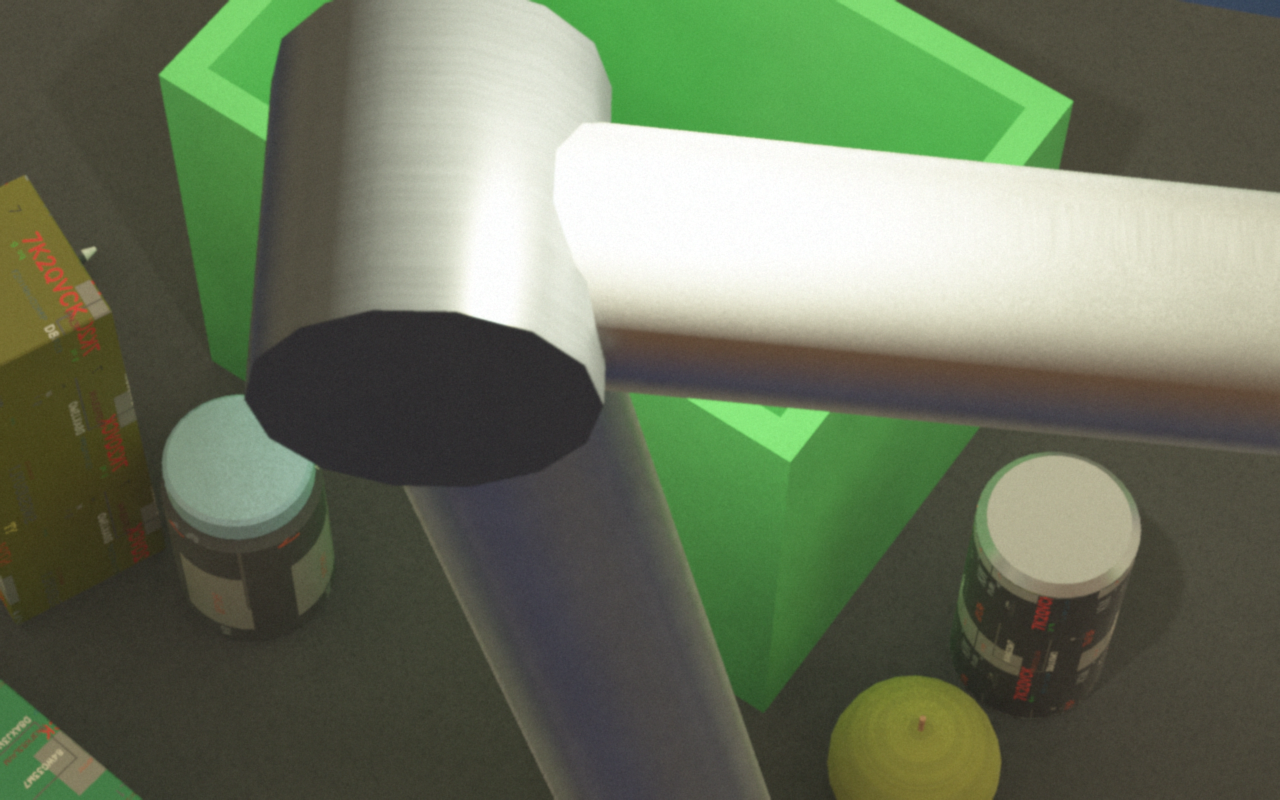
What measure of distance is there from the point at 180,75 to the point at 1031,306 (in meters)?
0.613

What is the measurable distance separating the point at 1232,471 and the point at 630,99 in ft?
1.033

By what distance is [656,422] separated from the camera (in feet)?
4.279

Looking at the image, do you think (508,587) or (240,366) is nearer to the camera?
(508,587)

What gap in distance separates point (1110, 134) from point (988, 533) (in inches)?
12.35

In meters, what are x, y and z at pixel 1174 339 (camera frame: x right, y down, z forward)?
(0.127, -0.014, 0.810)

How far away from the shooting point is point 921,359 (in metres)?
0.809

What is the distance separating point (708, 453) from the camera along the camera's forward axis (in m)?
1.297

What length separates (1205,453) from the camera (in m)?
1.517

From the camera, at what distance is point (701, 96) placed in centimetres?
148.6

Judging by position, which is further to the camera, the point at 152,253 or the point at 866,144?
the point at 152,253

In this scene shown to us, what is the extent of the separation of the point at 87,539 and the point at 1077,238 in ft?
2.370

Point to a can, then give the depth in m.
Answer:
[1043,583], 1.347 m

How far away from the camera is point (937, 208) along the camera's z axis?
81.0cm

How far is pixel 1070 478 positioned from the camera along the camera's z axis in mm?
1370

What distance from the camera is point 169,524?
140.7 centimetres

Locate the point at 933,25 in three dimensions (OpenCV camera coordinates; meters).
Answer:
(0.117, -0.150, 1.361)

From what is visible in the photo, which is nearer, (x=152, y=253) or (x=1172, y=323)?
(x=1172, y=323)
